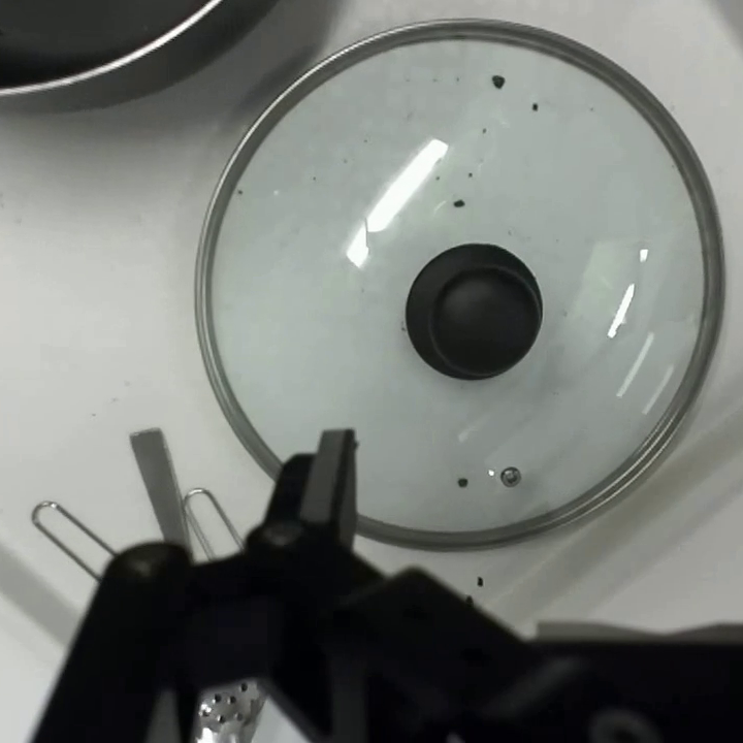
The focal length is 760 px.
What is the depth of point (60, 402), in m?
0.36
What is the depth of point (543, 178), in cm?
35.4
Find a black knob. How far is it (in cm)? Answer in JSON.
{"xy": [473, 300], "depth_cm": 31.1}
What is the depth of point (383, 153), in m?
0.35
